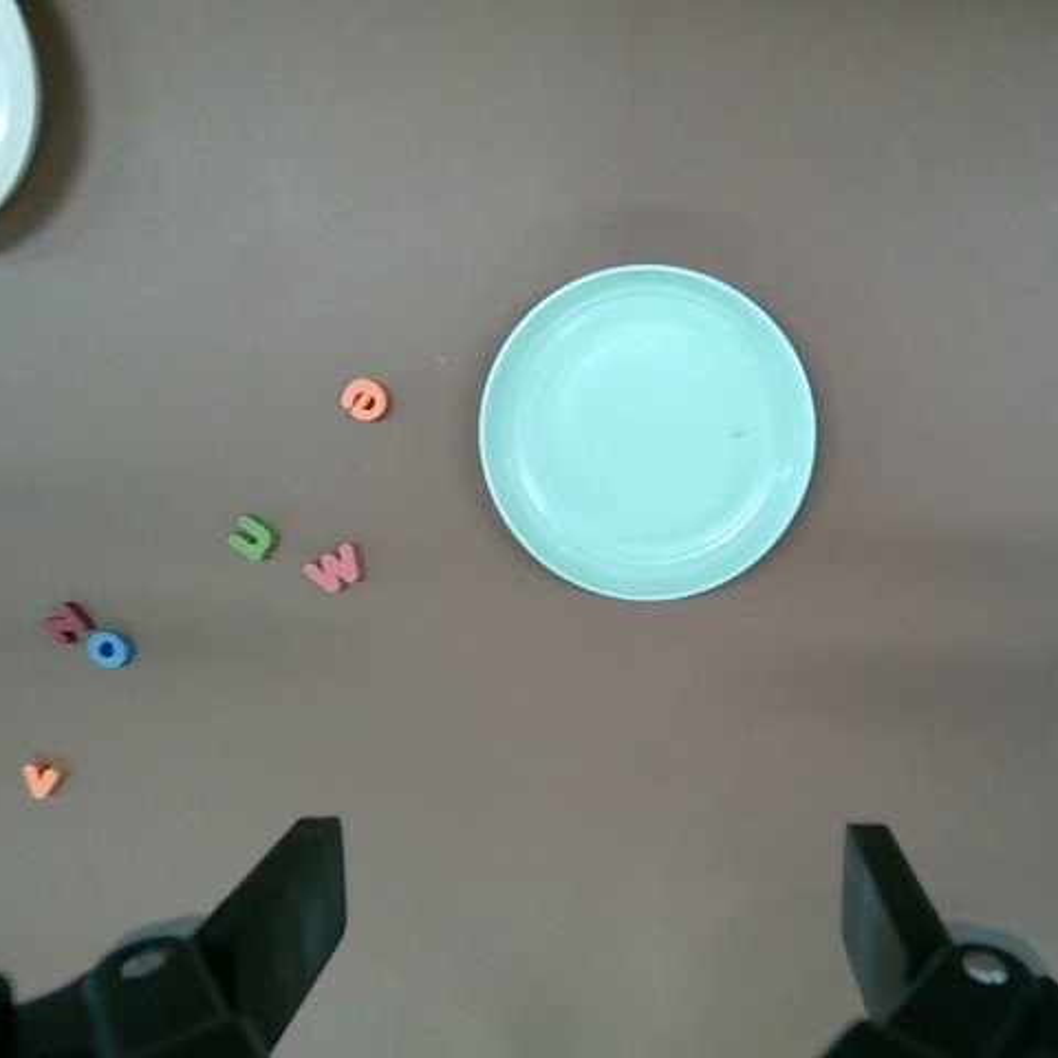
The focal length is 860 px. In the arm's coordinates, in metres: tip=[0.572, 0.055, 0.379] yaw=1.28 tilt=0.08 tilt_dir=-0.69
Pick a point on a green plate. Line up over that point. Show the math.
Green plate: at (646, 433)
Spot straight below the gripper: (653, 514)
Offset right in the image ≈ -0.004 m
Offset up in the image ≈ 0.051 m
Image right, in the arm's axes = (cos(yaw), sin(yaw)) = (cos(1.28), sin(1.28)) = (0.287, 0.958)
Image up, in the arm's axes = (-sin(yaw), cos(yaw)) = (-0.958, 0.287)
Move = offset right * image right + offset up * image up = -0.004 * (0.287, 0.958) + 0.051 * (-0.958, 0.287) = (-0.050, 0.011) m
Goal = tip + move = (0.572, 0.055) + (-0.050, 0.011) = (0.522, 0.066) m
Distance to move = sqrt((-0.050)^2 + 0.011^2) = 0.051 m
Already lined up (within 0.02 m)? 0.051 >= 0.02, so no
